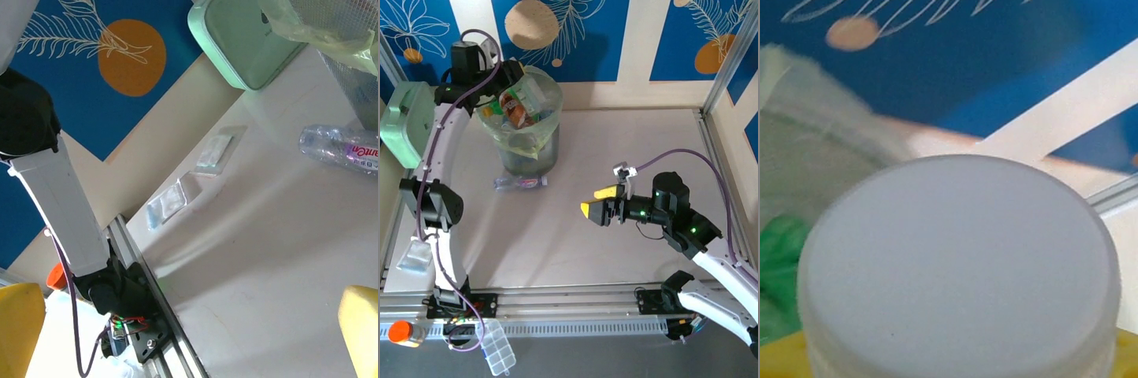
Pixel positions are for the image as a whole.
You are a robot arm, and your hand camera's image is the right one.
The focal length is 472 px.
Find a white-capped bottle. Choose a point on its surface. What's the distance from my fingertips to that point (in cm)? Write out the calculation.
Where the fingertips would meet: pixel (964, 345), depth ≈ 9.4 cm
White-capped bottle: pixel (959, 279), depth ≈ 5.9 cm
Ahead = object depth - fingertip depth = 5.9 - 9.4 = -3.5 cm
Right of the fingertips ≈ -0.1 cm
Down from the fingertips ≈ -2.1 cm
Distance = sqrt(ahead^2 + right^2 + down^2) = sqrt((-3.5)^2 + (-0.1)^2 + (-2.1)^2) = 4.1 cm
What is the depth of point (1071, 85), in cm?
47.7
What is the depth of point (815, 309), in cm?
5.6
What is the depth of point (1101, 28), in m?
0.40
